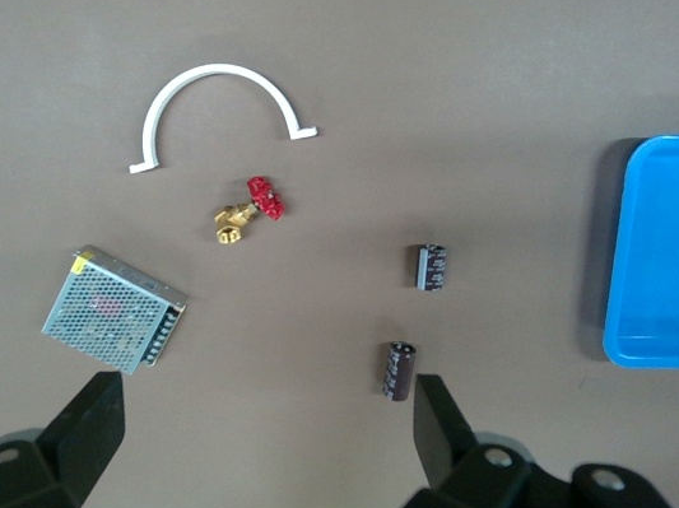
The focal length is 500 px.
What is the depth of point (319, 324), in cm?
57.7
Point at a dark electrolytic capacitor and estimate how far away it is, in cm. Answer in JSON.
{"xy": [401, 352], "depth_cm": 55.9}
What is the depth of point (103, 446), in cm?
13.7
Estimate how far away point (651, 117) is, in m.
0.54
